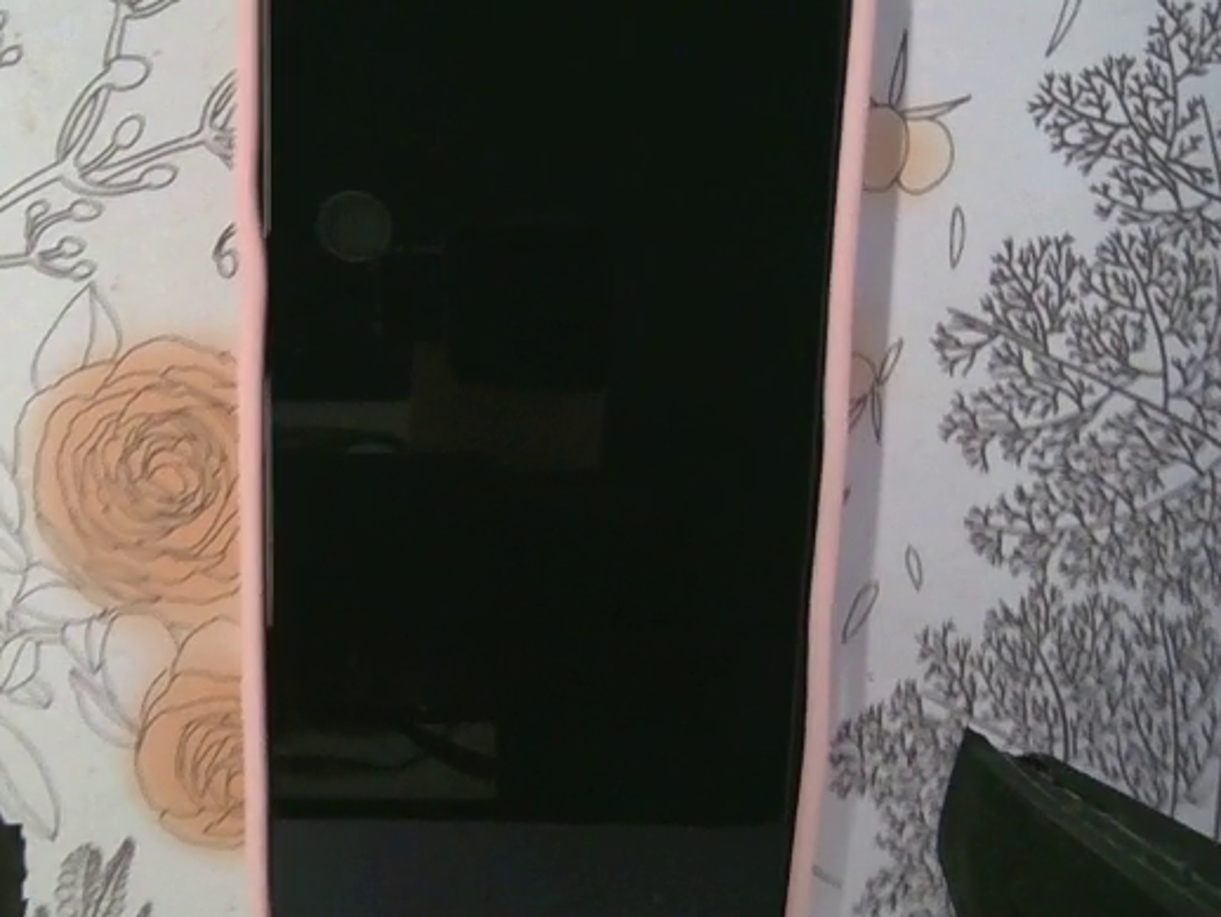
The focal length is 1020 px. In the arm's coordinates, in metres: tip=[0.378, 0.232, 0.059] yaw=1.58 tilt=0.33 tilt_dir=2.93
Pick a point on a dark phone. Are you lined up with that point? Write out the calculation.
Dark phone: at (555, 57)
Spot straight below the gripper: (483, 683)
Gap right in the image ≈ 0.010 m
Gap up in the image ≈ 0.078 m
Image right, in the arm's axes = (cos(yaw), sin(yaw)) = (cos(1.58), sin(1.58)) = (-0.009, 1.000)
Image up, in the arm's axes = (-sin(yaw), cos(yaw)) = (-1.000, -0.009)
Move = gap right × image right + gap up × image up = 0.010 × (-0.009, 1.000) + 0.078 × (-1.000, -0.009) = (-0.078, 0.009) m
Goal = tip + move = (0.378, 0.232) + (-0.078, 0.009) = (0.300, 0.241) m
Length of the move = √((-0.078)² + 0.009²) = 0.079 m
Lined up (within 0.02 m)? 0.079 ≥ 0.02, so no
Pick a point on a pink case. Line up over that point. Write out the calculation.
Pink case: at (812, 793)
Spot straight below the gripper: (483, 683)
Gap right in the image ≈ 0.044 m
Gap up in the image ≈ -0.016 m
Image right, in the arm's axes = (cos(yaw), sin(yaw)) = (cos(1.58), sin(1.58)) = (-0.009, 1.000)
Image up, in the arm's axes = (-sin(yaw), cos(yaw)) = (-1.000, -0.009)
Move = gap right × image right + gap up × image up = 0.044 × (-0.009, 1.000) + (-0.016) × (-1.000, -0.009) = (0.016, 0.044) m
Goal = tip + move = (0.378, 0.232) + (0.016, 0.044) = (0.394, 0.276) m
Length of the move = √(0.016² + 0.044²) = 0.047 m
Lined up before moving (within 0.02 m)? 0.047 ≥ 0.02, so no
